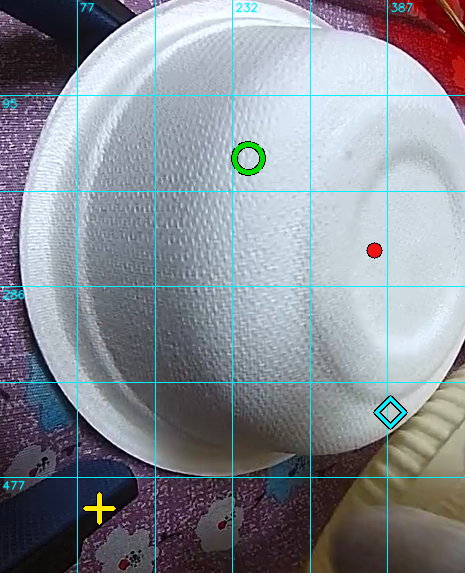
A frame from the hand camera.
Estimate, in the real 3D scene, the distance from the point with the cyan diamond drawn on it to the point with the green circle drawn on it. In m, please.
0.062
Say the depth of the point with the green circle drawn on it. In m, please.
0.077
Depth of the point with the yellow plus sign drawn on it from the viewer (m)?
0.093
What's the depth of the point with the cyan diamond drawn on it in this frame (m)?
0.100
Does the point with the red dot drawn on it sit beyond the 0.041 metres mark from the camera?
yes
